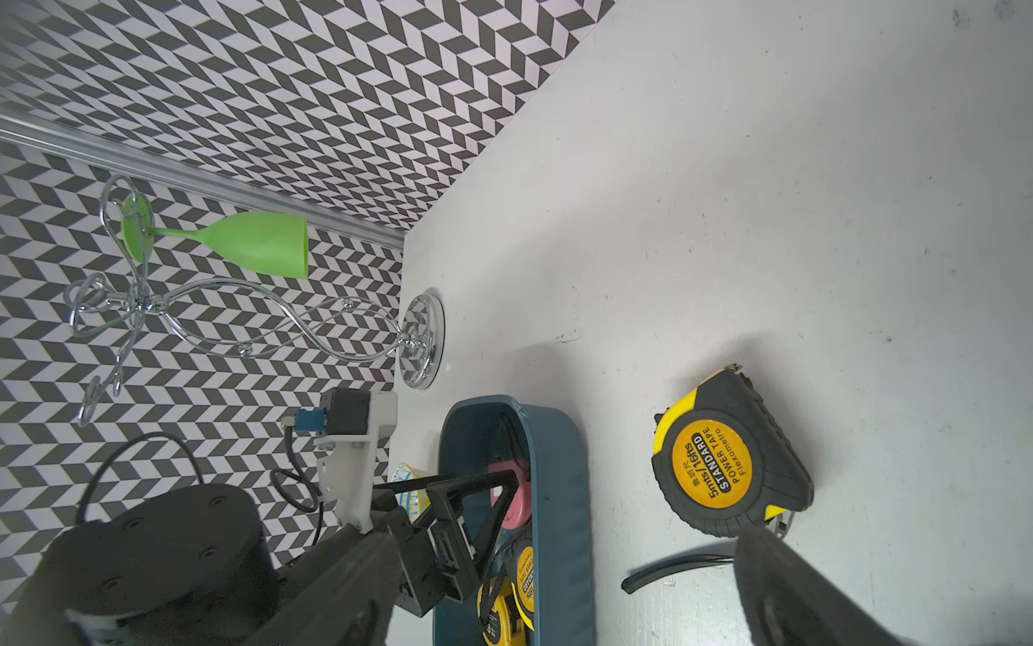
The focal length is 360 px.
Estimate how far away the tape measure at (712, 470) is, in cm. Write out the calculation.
Physical span ≈ 6.7 cm
Edges: (666, 499), (780, 429)
Apparent span = √((780 - 666)² + (499 - 429)²) = 134 px
Depth = focal length · physical span / apparent span = 360 · 6.7 / 134 = 18.0 cm
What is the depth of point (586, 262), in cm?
31.7
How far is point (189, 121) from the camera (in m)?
0.48
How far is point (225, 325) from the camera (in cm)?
58.8
